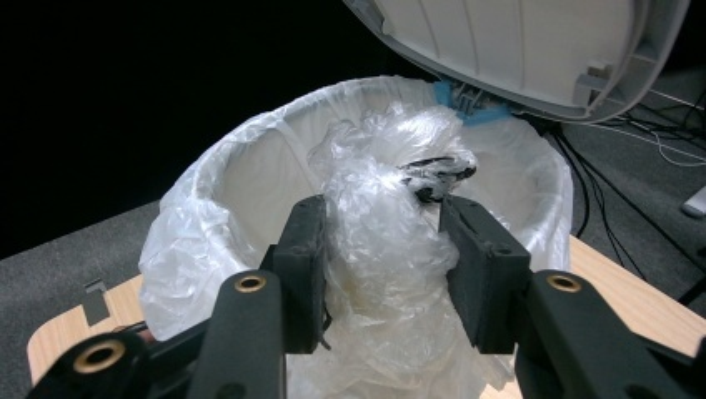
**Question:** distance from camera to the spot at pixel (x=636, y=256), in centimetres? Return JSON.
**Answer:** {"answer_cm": 122.4}

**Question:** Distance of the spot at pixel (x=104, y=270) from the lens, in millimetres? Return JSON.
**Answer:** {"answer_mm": 1187}

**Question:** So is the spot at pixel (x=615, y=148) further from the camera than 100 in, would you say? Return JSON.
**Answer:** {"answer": false}

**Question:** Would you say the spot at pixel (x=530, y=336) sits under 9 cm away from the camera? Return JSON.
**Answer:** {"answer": true}

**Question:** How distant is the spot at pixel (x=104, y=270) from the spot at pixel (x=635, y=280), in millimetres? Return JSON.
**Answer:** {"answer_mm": 1392}

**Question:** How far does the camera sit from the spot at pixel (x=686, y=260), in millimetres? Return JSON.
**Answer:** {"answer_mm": 1214}

